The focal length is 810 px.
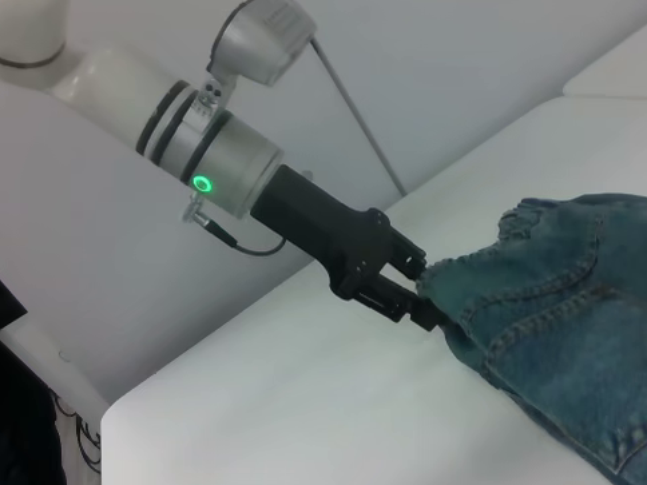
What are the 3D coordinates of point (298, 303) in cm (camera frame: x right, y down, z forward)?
(-2.4, 6.1, 79.4)

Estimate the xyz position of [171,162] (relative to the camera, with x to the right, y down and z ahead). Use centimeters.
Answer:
(-9.1, -4.8, 49.1)

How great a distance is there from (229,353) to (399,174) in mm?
270

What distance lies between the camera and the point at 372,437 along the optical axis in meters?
0.53

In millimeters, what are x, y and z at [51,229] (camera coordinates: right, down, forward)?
(-262, -13, 790)

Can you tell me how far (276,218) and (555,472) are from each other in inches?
8.77

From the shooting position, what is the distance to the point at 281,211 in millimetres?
507

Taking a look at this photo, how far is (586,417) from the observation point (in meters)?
0.43

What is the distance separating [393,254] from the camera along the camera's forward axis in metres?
0.54

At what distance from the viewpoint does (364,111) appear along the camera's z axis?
85.1 centimetres

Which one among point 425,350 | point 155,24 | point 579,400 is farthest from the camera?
point 155,24

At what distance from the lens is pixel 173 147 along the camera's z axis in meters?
0.49

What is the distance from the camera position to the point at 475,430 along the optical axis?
47.3 cm

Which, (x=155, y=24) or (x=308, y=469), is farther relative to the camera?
(x=155, y=24)

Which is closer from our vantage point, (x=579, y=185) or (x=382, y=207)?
(x=579, y=185)

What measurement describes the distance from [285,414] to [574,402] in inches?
9.83

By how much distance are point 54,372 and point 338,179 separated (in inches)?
43.26

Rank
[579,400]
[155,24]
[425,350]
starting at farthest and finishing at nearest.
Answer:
[155,24] → [425,350] → [579,400]

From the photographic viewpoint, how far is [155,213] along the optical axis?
0.81 meters

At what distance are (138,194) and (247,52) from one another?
1.202 feet

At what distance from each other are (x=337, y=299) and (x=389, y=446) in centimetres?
25.9

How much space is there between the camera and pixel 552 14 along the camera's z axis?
0.89m

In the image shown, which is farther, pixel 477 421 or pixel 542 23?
pixel 542 23
